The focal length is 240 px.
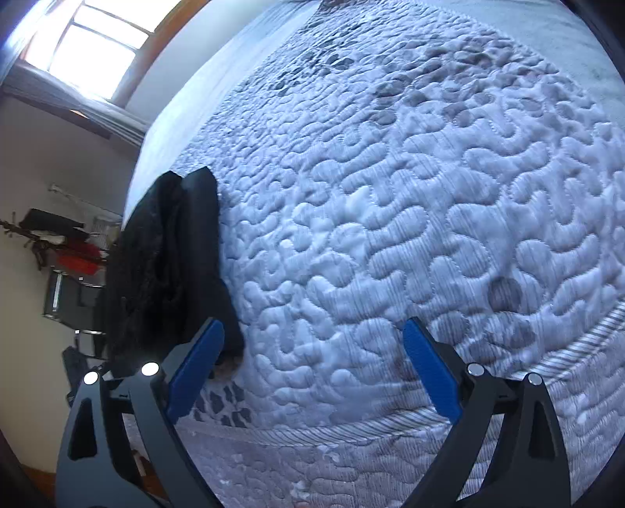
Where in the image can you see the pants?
(171,265)

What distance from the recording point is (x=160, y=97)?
1329mm

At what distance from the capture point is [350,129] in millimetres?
176

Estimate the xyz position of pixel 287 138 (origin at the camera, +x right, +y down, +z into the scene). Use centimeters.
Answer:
(-2.8, -12.3, 22.6)

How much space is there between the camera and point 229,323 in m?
0.200

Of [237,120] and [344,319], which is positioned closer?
[344,319]

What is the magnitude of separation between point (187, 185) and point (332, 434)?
0.970 ft

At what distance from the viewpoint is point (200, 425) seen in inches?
8.69

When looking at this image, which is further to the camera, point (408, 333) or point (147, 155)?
point (147, 155)

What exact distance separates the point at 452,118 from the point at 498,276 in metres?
0.108

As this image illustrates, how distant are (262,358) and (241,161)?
0.227 meters

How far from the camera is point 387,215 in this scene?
0.141 meters

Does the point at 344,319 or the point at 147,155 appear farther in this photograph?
the point at 147,155

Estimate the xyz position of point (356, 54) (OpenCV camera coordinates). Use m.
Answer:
(0.051, -0.240, 0.206)

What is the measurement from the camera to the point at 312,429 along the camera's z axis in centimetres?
14.2

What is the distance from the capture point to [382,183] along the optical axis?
0.146 metres

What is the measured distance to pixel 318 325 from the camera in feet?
0.524

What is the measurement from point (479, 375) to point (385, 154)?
14.4 centimetres
